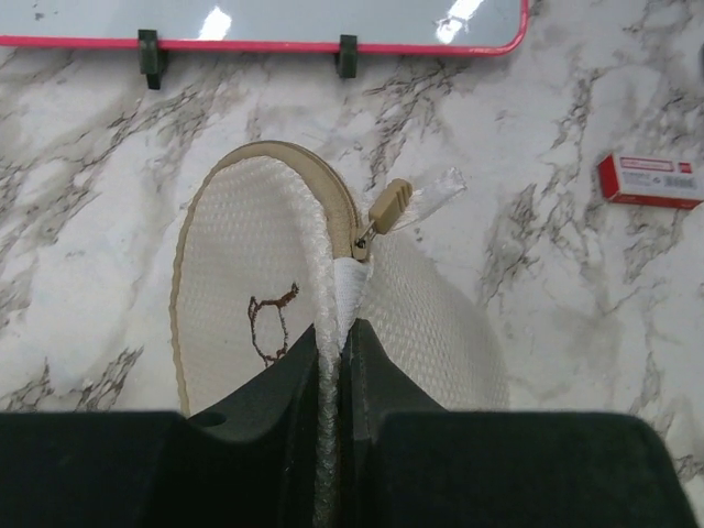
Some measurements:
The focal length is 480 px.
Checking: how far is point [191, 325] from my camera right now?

Its depth is about 215 millimeters.

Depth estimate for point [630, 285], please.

Point [630, 285] sits about 343 millimeters away.

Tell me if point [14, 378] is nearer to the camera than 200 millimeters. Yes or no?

no

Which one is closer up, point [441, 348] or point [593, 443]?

Point [593, 443] is nearer.

